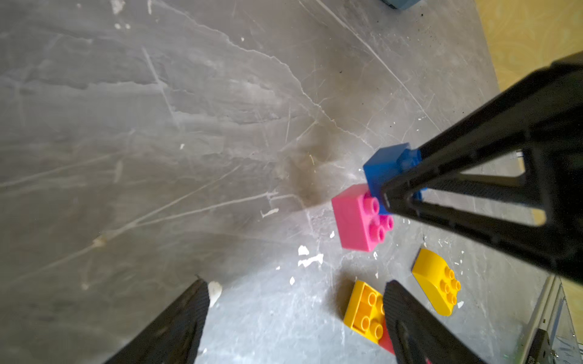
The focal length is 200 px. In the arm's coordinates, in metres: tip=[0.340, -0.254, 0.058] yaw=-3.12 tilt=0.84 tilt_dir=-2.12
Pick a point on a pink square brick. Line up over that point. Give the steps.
Pink square brick: pixel (363, 226)
Spot straight below the gripper: (256, 271)
Error right in the image ≈ 0.041 m
Error up in the image ≈ 0.027 m
Image right, in the arm's axes = (cos(yaw), sin(yaw)) = (cos(-3.12), sin(-3.12)) = (-1.000, -0.022)
Image up, in the arm's axes = (-sin(yaw), cos(yaw)) = (0.022, -1.000)
Move = error right × image right + error up × image up = 0.041 × (-1.000, -0.022) + 0.027 × (0.022, -1.000) = (-0.040, -0.028) m
Goal = tip + move = (0.340, -0.254) + (-0.040, -0.028) = (0.300, -0.282) m
Length of the move = √((-0.040)² + (-0.028)²) = 0.049 m
Lined up to begin with (within 0.02 m)? 0.049 ≥ 0.02, so no
